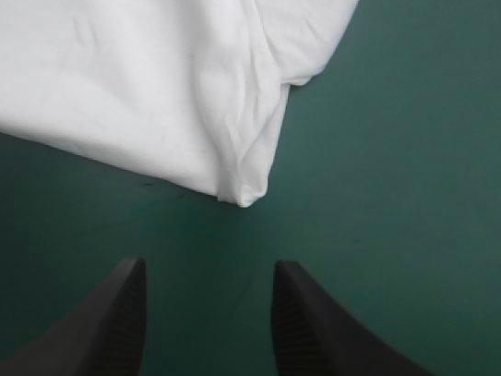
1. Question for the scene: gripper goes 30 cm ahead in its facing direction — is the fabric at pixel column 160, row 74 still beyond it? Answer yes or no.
No.
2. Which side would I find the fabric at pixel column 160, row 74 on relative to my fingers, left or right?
Left.
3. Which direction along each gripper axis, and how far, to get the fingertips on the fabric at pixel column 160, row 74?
2.6 cm left, 3.6 cm up and 14.5 cm forward.
